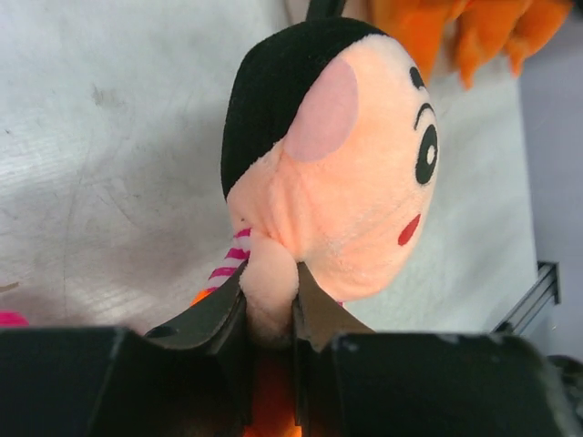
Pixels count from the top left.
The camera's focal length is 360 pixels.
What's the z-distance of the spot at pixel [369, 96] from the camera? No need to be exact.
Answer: 12 cm
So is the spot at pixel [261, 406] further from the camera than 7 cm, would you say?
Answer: yes
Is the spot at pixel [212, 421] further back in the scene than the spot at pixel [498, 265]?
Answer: no
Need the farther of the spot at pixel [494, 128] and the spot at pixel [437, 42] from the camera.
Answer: the spot at pixel [494, 128]
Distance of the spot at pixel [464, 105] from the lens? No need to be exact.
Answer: 49 cm
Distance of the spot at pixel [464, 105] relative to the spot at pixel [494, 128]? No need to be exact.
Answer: 9 cm
